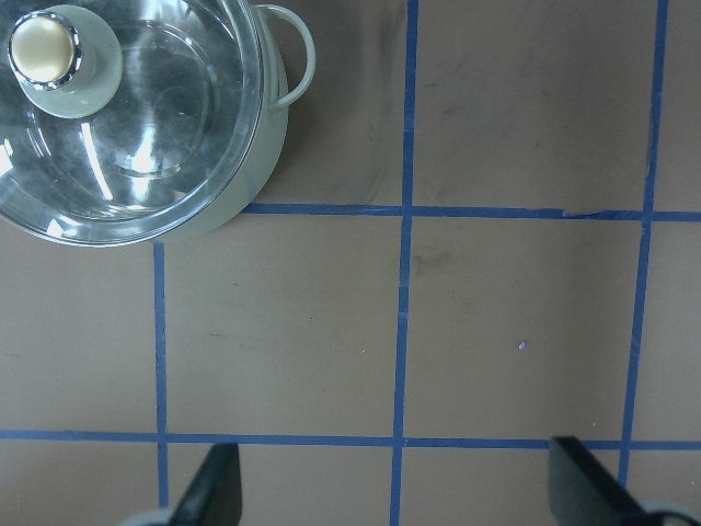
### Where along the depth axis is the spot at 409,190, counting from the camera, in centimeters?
48.9

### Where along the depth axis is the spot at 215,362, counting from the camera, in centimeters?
51.0

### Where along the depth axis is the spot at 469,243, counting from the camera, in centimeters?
49.6

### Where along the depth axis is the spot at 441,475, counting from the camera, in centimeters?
52.5

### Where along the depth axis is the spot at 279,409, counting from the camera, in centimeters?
51.7

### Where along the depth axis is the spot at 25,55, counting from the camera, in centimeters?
28.4

